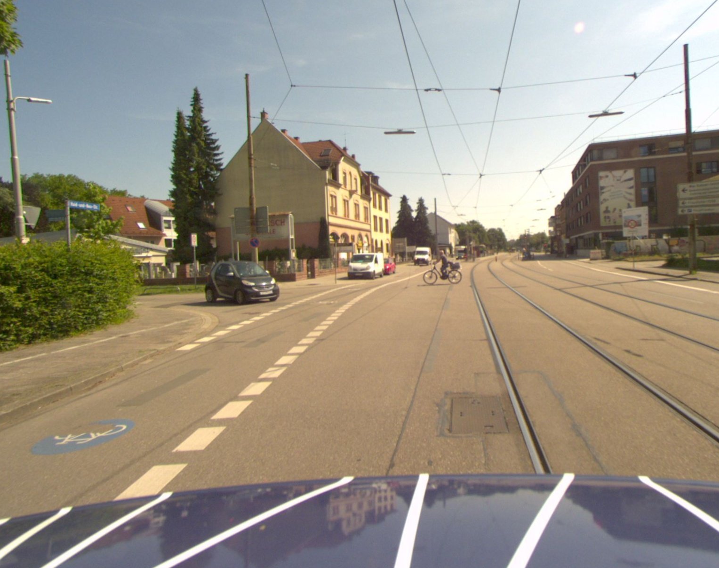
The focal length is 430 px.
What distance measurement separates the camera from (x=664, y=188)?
55.8 m

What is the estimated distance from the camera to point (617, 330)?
784 cm

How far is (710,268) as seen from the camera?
2060cm

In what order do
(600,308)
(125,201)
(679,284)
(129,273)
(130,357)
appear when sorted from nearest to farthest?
(130,357) → (600,308) → (129,273) → (679,284) → (125,201)

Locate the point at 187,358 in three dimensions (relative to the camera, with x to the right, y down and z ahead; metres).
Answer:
(-2.94, 1.29, 8.26)

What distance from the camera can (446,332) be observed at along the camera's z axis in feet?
29.2

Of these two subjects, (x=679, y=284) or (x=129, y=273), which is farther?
(x=679, y=284)

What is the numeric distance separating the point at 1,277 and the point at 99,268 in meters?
2.34

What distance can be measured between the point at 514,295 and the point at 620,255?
3807 centimetres

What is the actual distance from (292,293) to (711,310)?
16.5 metres

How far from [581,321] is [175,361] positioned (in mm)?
8209

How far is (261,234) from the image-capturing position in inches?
1196

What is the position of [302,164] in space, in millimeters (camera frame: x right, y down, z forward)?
(-5363, -12162, 44284)

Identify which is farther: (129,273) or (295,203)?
(295,203)

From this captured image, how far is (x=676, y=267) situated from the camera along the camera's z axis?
25199 mm

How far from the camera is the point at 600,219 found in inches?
2367

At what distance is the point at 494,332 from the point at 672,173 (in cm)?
6530

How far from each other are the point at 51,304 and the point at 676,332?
40.5ft

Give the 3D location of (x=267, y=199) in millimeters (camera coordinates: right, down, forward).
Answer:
(-8953, -8809, 45725)

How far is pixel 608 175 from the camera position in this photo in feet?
194

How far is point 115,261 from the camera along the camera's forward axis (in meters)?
12.1

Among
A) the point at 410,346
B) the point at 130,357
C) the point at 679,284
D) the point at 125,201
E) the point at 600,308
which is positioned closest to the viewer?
the point at 410,346

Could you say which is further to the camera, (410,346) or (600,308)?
(600,308)
